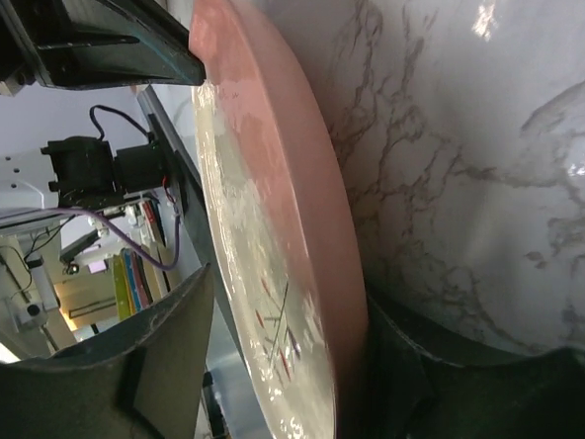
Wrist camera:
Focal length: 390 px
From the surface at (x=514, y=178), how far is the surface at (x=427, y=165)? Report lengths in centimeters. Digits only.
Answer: 2.4
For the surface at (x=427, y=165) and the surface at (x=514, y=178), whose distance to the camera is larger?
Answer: surface at (x=427, y=165)
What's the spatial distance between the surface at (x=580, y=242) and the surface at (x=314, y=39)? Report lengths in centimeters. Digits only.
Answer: 10.1
